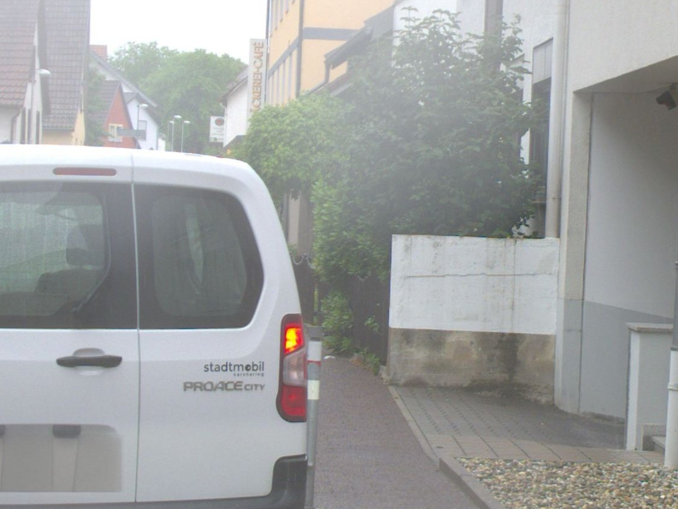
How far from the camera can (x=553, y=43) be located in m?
21.2

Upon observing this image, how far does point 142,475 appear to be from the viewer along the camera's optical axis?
7.49 meters

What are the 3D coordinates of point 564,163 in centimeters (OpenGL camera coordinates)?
(202, 81, -1870)

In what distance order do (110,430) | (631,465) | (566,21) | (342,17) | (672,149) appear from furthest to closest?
(342,17) → (566,21) → (672,149) → (631,465) → (110,430)

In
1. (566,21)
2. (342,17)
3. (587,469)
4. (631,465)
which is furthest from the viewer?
(342,17)

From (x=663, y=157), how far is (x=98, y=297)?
11.6 metres

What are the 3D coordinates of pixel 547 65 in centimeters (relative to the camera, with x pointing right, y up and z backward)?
(217, 195, -2168)

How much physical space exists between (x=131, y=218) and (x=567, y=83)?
43.3ft

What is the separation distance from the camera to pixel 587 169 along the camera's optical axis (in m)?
18.4

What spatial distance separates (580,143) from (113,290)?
1180 centimetres

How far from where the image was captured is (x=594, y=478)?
40.5 ft

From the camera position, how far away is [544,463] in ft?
43.7

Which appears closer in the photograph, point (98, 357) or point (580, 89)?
point (98, 357)

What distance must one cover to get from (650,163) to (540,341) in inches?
73.1

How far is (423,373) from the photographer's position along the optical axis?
18.7m

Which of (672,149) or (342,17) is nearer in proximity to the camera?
(672,149)

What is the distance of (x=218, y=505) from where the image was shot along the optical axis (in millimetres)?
7641

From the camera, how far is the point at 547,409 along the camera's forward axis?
18.5 metres

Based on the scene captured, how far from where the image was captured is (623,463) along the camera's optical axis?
1374 centimetres

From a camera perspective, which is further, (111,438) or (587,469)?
(587,469)

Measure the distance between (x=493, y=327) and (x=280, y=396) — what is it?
1112 centimetres

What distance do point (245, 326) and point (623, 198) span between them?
11.1 m

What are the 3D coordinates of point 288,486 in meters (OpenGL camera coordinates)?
(-0.19, -0.86, -7.75)
